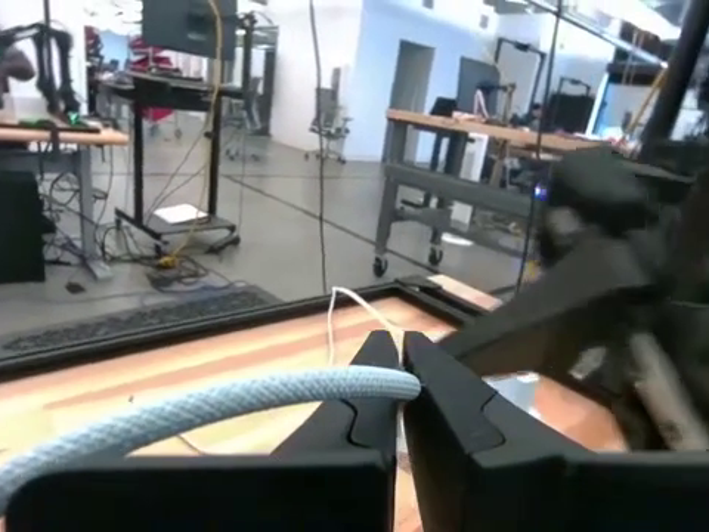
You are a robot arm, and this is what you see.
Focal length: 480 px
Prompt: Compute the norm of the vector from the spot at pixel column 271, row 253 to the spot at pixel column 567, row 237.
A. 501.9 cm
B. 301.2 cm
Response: B

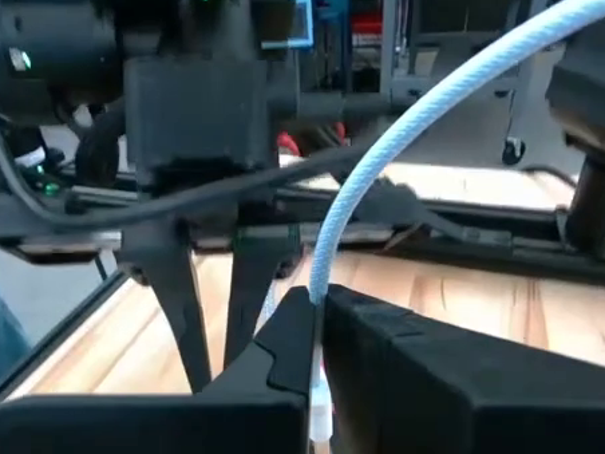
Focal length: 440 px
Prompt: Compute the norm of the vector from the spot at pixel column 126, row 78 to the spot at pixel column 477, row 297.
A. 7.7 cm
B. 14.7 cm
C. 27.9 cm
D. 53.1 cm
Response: C

